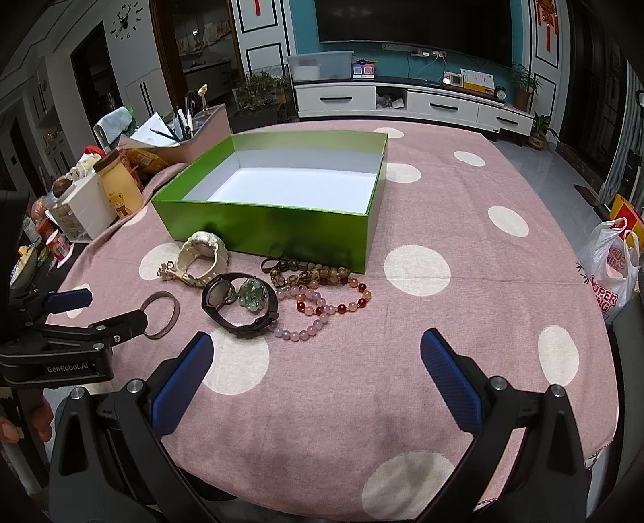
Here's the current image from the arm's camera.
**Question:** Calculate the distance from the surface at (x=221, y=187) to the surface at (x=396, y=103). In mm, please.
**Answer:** Roughly 1790 millimeters.

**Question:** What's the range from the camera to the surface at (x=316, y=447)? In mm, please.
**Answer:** Roughly 143 millimeters.

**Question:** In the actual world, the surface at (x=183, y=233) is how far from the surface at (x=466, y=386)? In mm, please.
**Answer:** Roughly 336 millimeters.

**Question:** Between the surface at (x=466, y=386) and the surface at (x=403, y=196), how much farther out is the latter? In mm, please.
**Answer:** Roughly 262 millimeters.

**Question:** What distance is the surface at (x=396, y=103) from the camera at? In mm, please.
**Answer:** Roughly 1576 millimeters.

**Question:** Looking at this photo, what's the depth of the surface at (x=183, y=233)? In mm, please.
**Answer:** Roughly 296 millimeters.

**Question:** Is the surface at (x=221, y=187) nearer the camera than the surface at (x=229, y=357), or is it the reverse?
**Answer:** The surface at (x=229, y=357).

